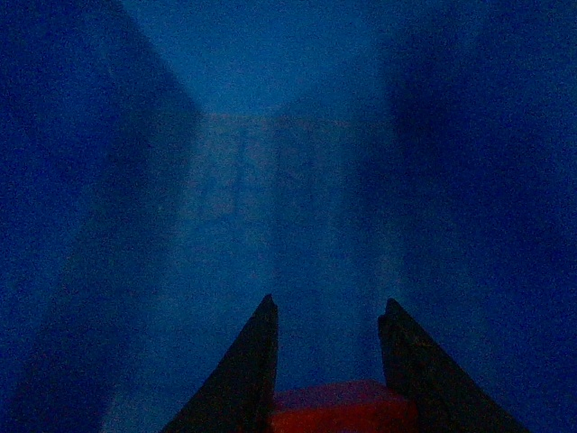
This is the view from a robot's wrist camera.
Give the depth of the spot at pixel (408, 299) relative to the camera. About 25.1 cm.
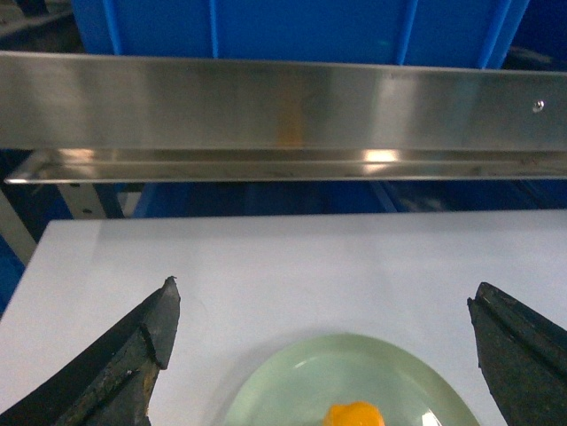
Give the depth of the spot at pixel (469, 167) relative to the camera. About 34.2 cm.
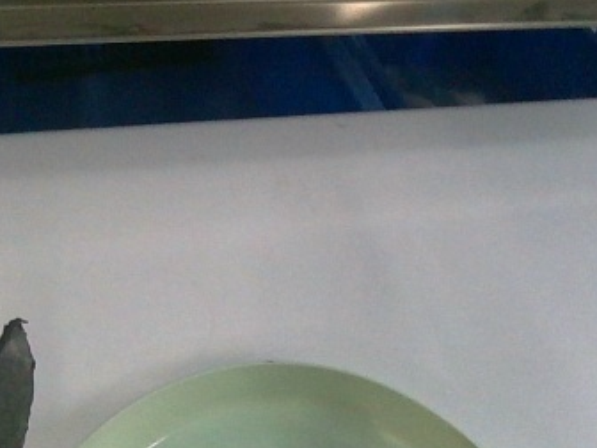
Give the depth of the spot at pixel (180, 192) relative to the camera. About 34.3 cm.
